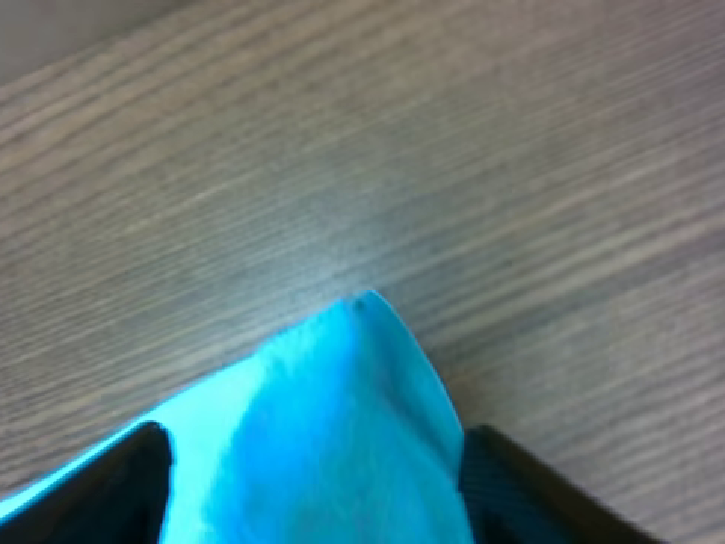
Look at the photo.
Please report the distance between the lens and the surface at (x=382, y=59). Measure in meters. ~0.187m
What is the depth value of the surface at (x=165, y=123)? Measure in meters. ~0.184m
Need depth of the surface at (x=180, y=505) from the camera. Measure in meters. ~0.148m
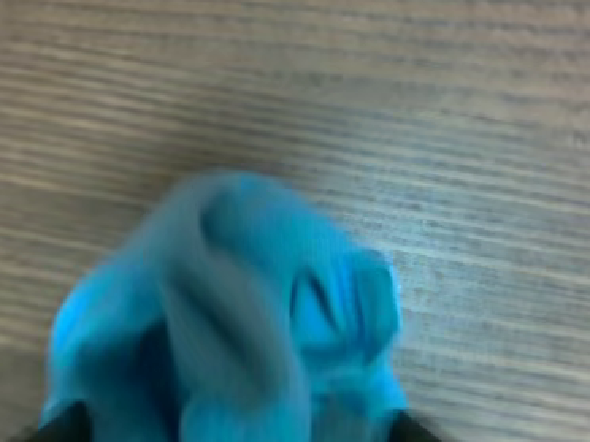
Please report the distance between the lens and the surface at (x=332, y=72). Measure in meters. ~0.136m
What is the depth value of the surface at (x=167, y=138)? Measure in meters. ~0.131m
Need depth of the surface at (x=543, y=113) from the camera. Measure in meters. ~0.138m
